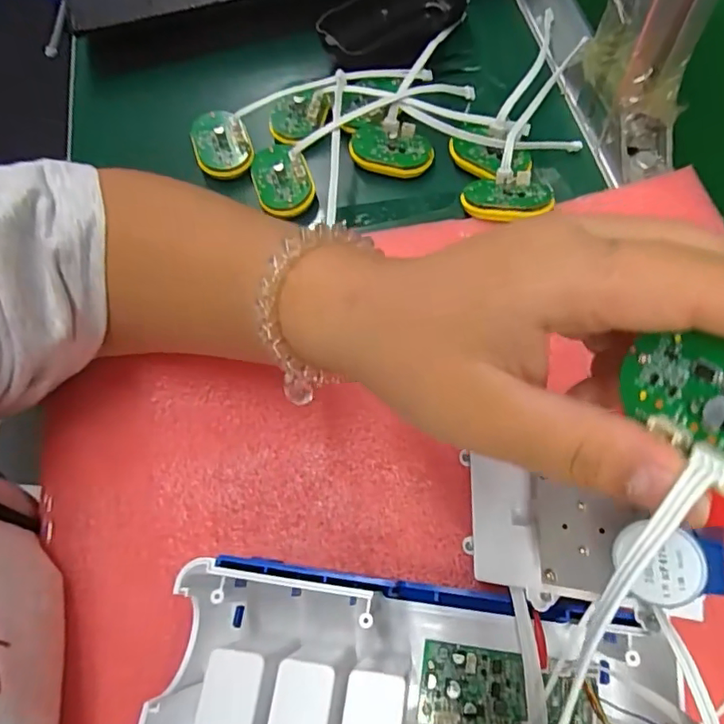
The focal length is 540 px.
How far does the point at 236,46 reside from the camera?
1.360 ft

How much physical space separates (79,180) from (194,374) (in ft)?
0.354

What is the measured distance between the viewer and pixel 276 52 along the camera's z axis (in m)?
0.418

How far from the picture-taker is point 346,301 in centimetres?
16.8

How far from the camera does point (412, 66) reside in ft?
1.138

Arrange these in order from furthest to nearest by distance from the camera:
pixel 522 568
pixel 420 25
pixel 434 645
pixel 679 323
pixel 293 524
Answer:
pixel 420 25, pixel 293 524, pixel 434 645, pixel 522 568, pixel 679 323

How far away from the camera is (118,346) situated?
0.284 meters

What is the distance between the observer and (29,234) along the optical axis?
230 mm

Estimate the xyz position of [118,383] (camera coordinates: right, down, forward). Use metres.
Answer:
(-0.131, 0.012, 0.308)

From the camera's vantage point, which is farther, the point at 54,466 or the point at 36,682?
the point at 54,466

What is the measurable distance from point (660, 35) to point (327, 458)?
28.7 cm

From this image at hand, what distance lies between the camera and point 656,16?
265mm

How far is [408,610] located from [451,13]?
39.7cm

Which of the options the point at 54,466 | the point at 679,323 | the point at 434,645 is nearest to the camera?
the point at 679,323

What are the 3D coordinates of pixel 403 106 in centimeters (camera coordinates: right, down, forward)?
(2.9, -16.4, 34.3)

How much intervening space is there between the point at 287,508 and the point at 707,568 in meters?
0.185

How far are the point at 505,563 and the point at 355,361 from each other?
0.104 m

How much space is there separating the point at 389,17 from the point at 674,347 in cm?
38.2

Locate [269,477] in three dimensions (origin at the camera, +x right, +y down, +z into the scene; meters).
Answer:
(-0.044, 0.058, 0.276)

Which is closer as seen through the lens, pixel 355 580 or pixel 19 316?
pixel 355 580

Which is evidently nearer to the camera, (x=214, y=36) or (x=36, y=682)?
(x=36, y=682)

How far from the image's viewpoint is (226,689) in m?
0.185

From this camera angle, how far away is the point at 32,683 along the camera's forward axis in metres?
0.215
